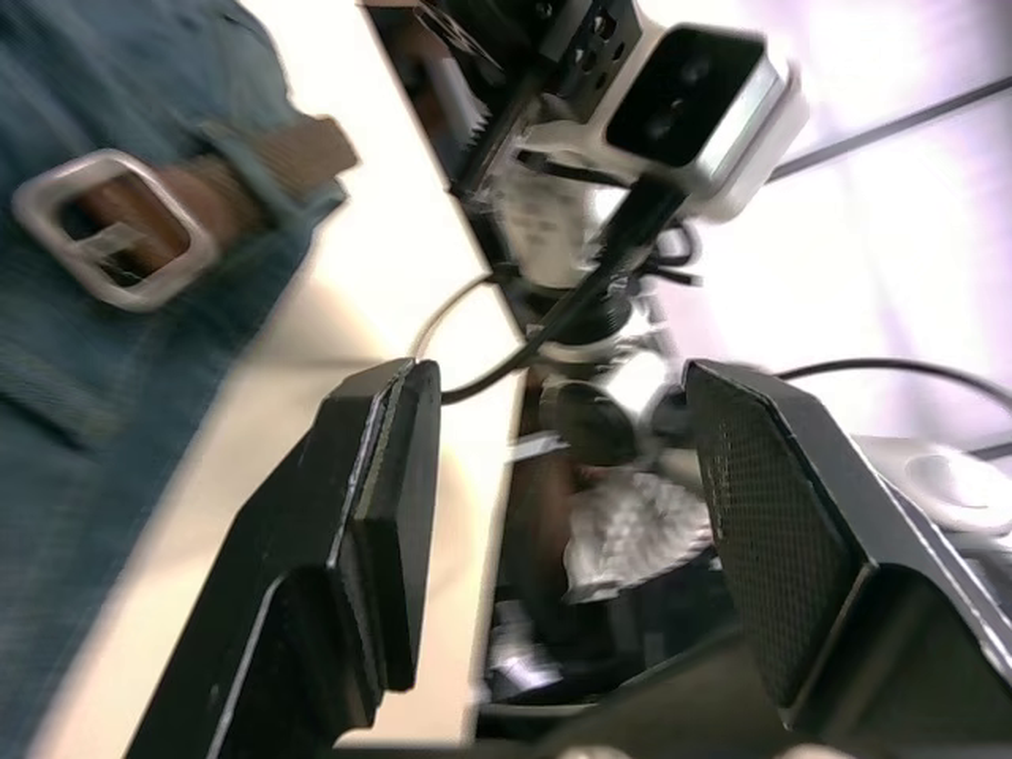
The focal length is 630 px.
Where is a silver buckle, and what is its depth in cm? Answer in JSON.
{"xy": [40, 198], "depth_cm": 17.2}
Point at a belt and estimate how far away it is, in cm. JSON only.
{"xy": [166, 222], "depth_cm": 19.9}
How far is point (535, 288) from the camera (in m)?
0.31
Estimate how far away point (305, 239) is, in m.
0.30
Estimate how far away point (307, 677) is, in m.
0.06
